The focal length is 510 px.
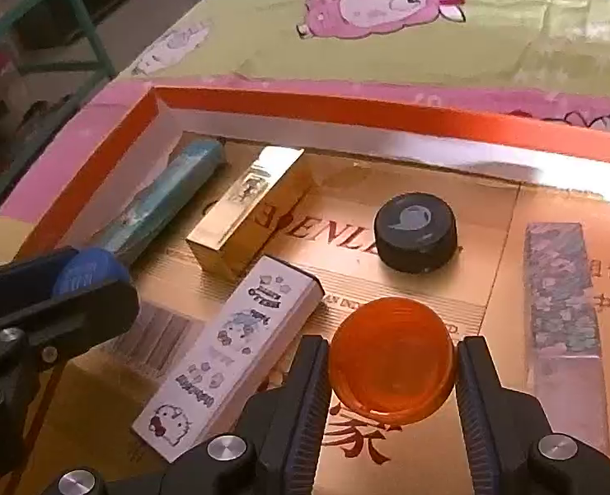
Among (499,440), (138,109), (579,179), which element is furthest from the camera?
(138,109)

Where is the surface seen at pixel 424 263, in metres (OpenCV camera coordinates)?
(0.041, 0.006, 0.173)

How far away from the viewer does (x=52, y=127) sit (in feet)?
4.802

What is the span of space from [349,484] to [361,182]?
0.403 ft

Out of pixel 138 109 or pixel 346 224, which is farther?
pixel 138 109

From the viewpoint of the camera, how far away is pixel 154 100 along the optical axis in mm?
254

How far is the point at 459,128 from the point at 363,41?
0.443 feet

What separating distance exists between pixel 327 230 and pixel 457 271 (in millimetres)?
55

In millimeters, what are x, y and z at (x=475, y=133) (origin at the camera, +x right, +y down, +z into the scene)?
(64, -43, 182)

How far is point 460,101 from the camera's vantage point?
0.232 meters

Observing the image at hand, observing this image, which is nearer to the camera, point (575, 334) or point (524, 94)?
point (575, 334)

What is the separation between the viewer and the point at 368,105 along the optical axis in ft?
0.646

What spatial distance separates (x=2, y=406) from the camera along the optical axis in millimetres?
97

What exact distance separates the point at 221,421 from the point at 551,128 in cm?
15.0

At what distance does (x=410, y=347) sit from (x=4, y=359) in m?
0.103

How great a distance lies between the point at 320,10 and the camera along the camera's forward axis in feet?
1.094

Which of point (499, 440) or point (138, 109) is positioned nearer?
point (499, 440)

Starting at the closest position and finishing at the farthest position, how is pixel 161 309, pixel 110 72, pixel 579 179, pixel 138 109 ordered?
pixel 579 179 < pixel 161 309 < pixel 138 109 < pixel 110 72

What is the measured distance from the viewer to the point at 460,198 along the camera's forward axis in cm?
19.1

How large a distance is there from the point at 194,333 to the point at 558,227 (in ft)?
0.432

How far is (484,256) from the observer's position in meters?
0.172

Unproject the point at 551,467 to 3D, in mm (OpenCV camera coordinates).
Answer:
(38, 37, 70)

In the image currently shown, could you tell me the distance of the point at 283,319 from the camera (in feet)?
0.533
